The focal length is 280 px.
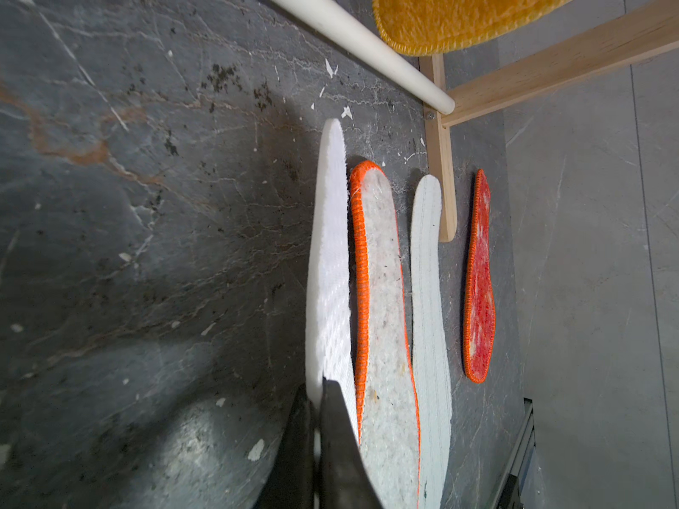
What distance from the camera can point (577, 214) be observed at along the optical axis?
555 millimetres

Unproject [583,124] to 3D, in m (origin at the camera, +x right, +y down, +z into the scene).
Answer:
(0.444, -0.224, 0.548)

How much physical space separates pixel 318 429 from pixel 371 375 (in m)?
0.101

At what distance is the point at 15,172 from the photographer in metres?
0.064

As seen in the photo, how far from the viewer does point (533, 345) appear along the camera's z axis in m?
0.599

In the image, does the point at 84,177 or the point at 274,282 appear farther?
the point at 274,282

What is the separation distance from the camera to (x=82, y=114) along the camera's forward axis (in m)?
0.074

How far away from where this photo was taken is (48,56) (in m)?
0.069

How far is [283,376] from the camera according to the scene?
12.6cm

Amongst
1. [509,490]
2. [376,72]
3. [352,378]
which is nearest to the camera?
[352,378]

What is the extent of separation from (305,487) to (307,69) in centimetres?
16.1

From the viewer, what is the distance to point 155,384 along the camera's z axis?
0.087 metres

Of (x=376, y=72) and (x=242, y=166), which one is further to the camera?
(x=376, y=72)

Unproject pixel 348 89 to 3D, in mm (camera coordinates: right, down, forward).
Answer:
(5, -96, 174)

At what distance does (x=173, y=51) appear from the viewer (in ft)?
0.308

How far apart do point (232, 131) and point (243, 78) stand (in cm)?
2.4

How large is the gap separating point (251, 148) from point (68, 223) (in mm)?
68
